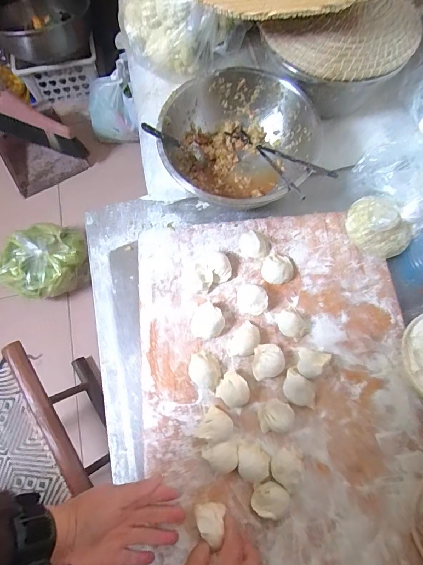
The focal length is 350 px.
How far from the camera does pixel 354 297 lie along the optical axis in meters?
0.524

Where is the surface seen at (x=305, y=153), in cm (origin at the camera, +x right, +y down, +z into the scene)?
(15.1, -20.7, 55.7)

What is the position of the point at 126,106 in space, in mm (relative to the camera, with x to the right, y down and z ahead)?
(-251, -521, 1026)

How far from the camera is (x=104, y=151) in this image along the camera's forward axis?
118.8 cm

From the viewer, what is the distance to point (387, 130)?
640mm

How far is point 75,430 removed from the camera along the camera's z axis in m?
0.862

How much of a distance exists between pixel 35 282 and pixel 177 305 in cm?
56.9

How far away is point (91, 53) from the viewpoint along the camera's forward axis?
3.561 feet

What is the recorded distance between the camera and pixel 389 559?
0.412m

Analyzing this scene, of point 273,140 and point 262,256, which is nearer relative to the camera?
point 262,256

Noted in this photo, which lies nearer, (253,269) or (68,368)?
(253,269)

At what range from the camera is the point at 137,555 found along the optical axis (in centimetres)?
39.9

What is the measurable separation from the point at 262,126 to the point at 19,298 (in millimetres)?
814

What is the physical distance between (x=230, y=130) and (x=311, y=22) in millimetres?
196

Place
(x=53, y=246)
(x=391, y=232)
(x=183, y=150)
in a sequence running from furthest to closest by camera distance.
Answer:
(x=53, y=246), (x=183, y=150), (x=391, y=232)

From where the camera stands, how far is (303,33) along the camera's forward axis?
527mm

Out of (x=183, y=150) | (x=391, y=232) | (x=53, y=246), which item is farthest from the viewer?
(x=53, y=246)

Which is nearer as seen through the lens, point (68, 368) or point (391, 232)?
point (391, 232)

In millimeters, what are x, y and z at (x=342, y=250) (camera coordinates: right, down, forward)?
(209, -51, 551)

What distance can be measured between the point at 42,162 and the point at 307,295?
3.480 feet

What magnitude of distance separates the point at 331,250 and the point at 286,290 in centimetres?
10.2

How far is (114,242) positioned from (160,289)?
12.7 cm

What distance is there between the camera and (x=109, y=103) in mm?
1039
